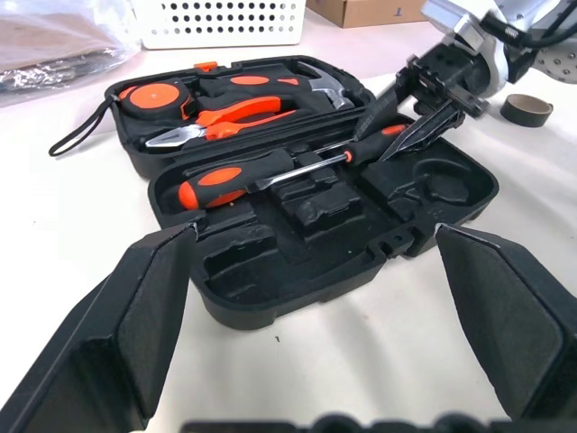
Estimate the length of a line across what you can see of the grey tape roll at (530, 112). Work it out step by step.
Real span ≈ 4.8 cm
Endpoints: (504, 103), (547, 118)
Span in the image = √((547 − 504)² + (118 − 103)²) = 46 px
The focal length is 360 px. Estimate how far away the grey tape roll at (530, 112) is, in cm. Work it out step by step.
Distance from the camera = focal length × real span ÷ span in the image = 360 × 4.8 ÷ 46 = 37.6 cm
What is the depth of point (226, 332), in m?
0.20
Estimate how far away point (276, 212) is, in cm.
25.2
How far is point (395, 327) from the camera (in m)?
0.21
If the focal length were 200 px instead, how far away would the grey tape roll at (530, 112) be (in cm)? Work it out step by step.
Distance from the camera = focal length × real span ÷ span in the image = 200 × 4.8 ÷ 46 = 20.9 cm
